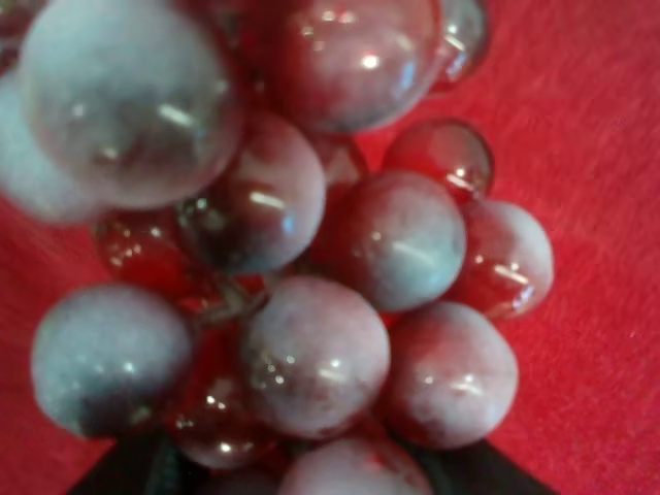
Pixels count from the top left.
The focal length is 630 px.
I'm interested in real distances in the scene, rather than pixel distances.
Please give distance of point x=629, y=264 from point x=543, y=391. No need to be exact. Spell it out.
five centimetres

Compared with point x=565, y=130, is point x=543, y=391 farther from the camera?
yep

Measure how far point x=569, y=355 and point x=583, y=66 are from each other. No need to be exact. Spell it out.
nine centimetres

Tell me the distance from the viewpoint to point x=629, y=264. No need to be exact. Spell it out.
twenty-one centimetres

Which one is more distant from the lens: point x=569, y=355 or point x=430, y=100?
point x=569, y=355

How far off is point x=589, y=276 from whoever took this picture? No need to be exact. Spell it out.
twenty-one centimetres

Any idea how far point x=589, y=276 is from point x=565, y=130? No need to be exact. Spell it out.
five centimetres

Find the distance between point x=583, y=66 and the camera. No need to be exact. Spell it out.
eighteen centimetres

